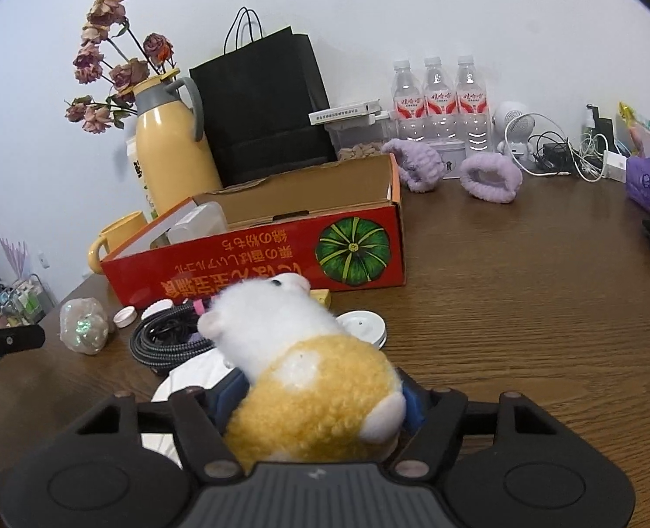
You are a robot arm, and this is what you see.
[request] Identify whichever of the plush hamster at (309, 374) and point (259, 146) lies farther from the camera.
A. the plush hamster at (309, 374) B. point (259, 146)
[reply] B
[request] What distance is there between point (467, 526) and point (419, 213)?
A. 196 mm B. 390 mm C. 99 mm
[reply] B
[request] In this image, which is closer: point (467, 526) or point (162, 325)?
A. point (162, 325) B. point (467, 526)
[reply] B
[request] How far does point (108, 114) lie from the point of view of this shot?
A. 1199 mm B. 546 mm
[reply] B
